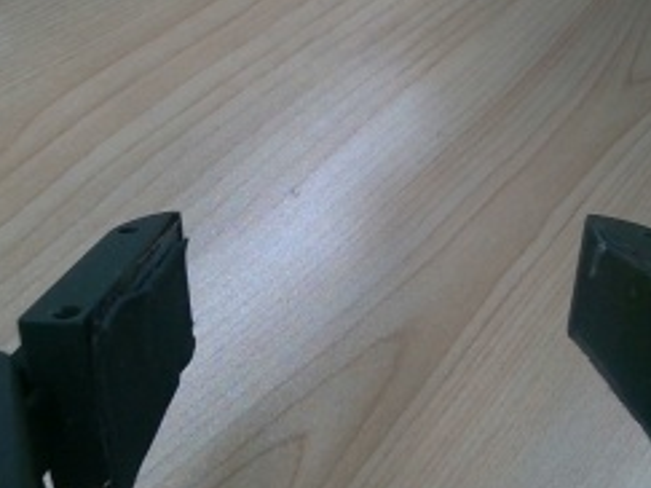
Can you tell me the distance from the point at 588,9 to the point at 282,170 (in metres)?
0.150

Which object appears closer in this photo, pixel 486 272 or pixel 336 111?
pixel 486 272

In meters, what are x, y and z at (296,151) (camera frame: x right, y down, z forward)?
(-0.009, -0.029, 0.188)

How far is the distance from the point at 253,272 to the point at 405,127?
0.242ft

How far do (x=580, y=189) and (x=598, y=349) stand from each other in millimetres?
109

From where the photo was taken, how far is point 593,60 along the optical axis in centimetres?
22.2

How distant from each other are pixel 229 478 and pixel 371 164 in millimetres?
103

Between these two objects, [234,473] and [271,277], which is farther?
[271,277]

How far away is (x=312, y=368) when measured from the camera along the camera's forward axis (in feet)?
0.512

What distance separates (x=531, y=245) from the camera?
7.13 inches

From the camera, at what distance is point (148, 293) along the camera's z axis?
0.288 feet

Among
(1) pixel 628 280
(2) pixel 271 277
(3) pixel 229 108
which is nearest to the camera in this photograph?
(1) pixel 628 280

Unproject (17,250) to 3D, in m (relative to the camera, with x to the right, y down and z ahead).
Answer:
(-0.085, 0.002, 0.163)

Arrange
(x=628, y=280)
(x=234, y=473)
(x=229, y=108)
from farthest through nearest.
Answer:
1. (x=229, y=108)
2. (x=234, y=473)
3. (x=628, y=280)

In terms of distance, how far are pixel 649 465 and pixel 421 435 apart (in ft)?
0.210

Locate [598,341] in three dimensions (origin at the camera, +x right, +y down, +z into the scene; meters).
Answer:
(0.047, 0.017, 0.098)

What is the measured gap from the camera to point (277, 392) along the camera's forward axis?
6.00 inches

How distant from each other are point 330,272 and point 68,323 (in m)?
0.104

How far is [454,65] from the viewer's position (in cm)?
21.3

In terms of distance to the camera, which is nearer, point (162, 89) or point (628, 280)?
point (628, 280)

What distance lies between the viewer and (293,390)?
0.153 m

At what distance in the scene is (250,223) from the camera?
17.4 centimetres

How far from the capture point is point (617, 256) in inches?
3.57
